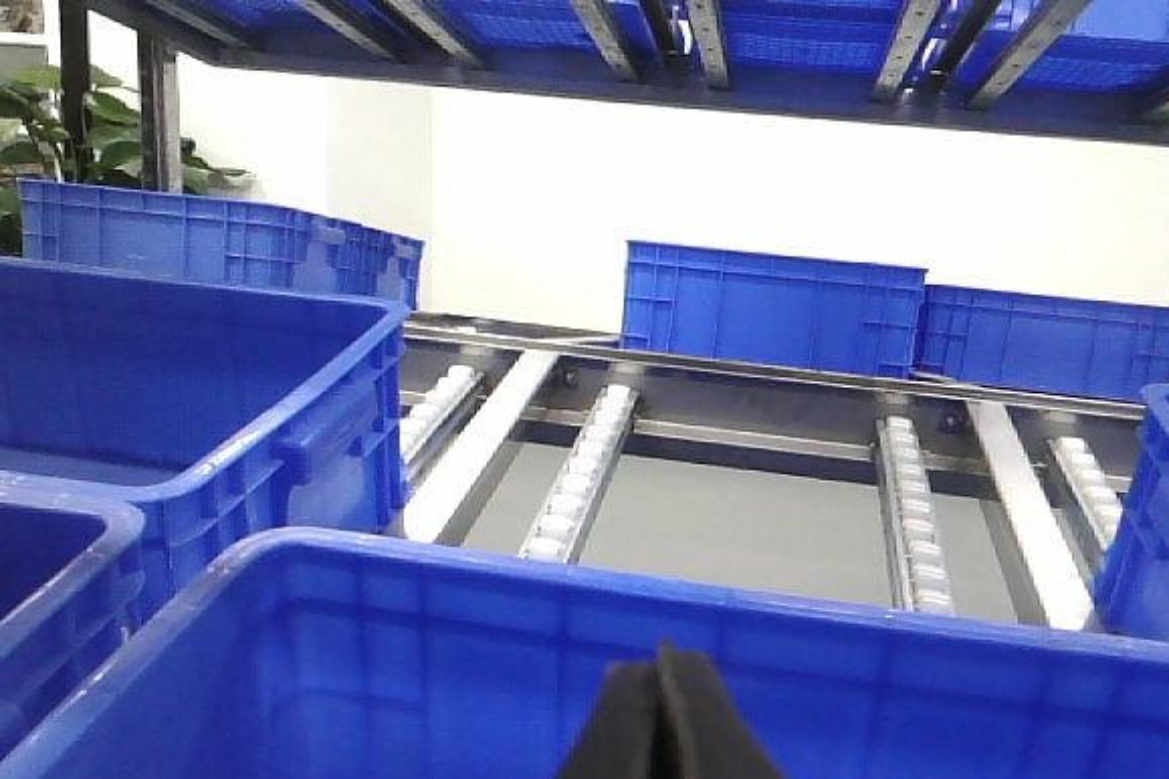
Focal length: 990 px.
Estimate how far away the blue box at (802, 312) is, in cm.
126.8
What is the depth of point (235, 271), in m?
1.380
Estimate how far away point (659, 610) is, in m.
0.412
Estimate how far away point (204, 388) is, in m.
0.754
